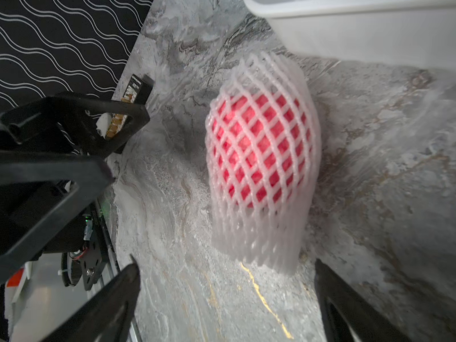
tool-frame up/down offset to the white tub near <454, 34> = Up 99 mm
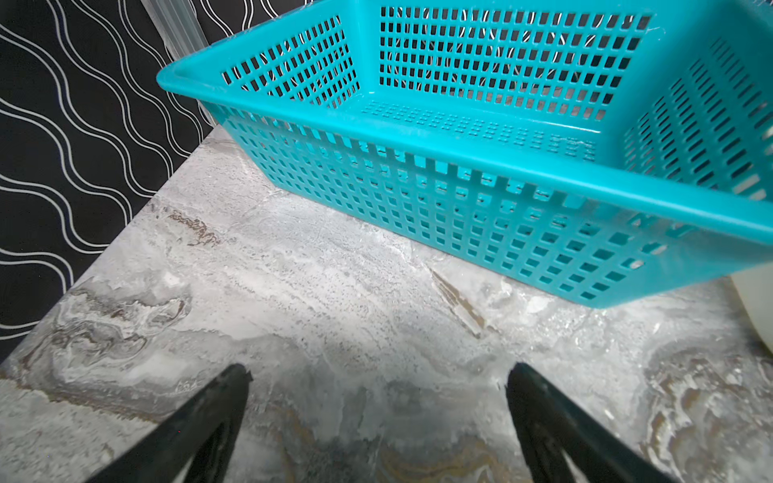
tool-frame up/down offset to the teal basket near <554, 139> = Up 40 mm
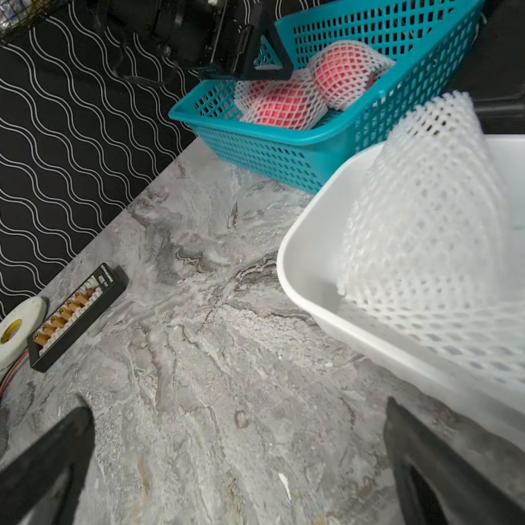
tool-frame up/down offset to the teal basket near <442, 24> = Up 139 mm
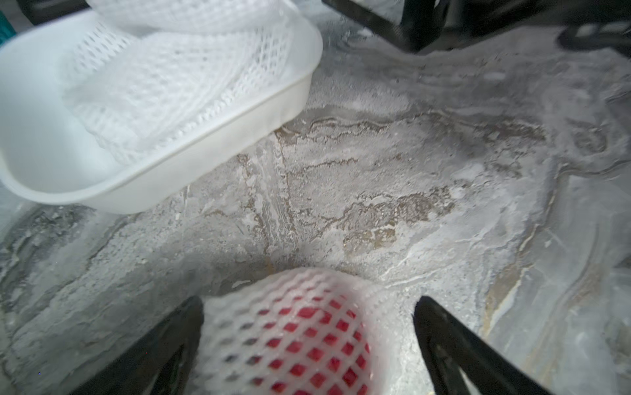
tool-frame up/down offset to the white tub near <56, 168> = Up 25 mm
